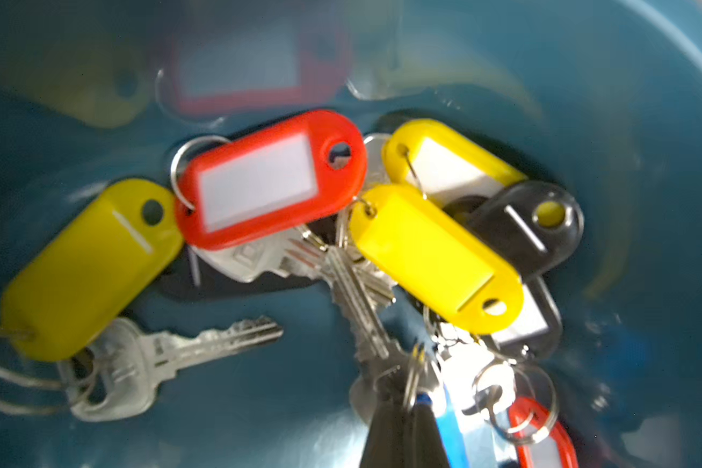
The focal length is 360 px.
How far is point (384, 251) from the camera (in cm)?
8.4
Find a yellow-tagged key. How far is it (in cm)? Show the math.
Pixel: (406, 234)
Edges: (367, 204), (513, 321)
Size in the image = sqrt((513 - 367)**2 + (321 - 204)**2) = 187 px
Physical size ~ 4.3 cm
Distance from the camera = focal length * physical size / size in the image = 360 * 4.3 / 187 = 8.3 cm
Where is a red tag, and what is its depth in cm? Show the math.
Pixel: (270, 182)
Edges: (176, 212), (365, 147)
Size in the image = sqrt((365 - 176)**2 + (212 - 147)**2) = 200 px
Physical size ~ 4.7 cm
Distance from the camera = focal length * physical size / size in the image = 360 * 4.7 / 200 = 8.5 cm
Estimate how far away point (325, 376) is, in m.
0.103
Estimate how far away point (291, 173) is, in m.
0.079
